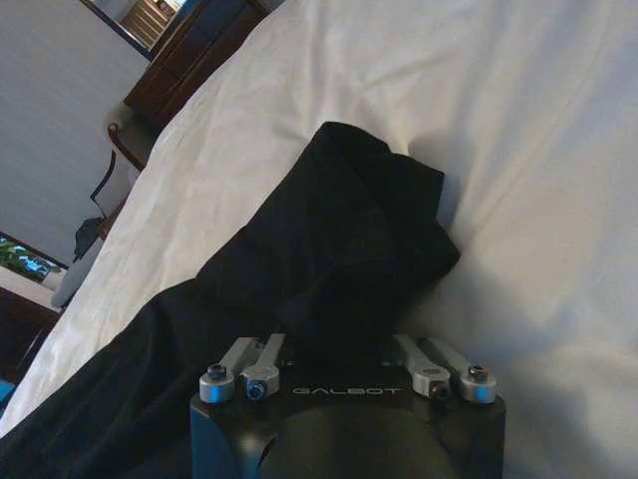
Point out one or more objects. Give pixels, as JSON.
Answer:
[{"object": "clothes", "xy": [339, 239]}]

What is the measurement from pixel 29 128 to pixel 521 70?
402.5 centimetres

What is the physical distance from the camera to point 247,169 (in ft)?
1.422

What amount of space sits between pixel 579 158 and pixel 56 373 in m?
0.616

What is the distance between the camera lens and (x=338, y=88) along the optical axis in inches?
15.10

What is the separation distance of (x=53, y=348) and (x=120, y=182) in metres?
3.239

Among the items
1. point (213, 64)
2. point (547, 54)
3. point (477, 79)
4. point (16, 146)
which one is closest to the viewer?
point (547, 54)

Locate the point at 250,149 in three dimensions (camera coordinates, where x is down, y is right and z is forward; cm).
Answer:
(-11.0, -7.4, 45.8)

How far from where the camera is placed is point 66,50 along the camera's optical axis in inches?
115.52

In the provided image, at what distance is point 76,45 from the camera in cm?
291.7

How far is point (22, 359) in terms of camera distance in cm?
399.8

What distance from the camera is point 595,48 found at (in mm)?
166

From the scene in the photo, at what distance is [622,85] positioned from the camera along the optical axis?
146mm

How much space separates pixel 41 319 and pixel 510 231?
5.288m

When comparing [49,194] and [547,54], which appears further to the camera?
[49,194]

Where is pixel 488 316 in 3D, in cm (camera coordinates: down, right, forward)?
(2.7, 6.5, 14.4)

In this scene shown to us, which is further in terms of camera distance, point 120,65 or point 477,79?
point 120,65

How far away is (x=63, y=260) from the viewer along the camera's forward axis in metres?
4.041
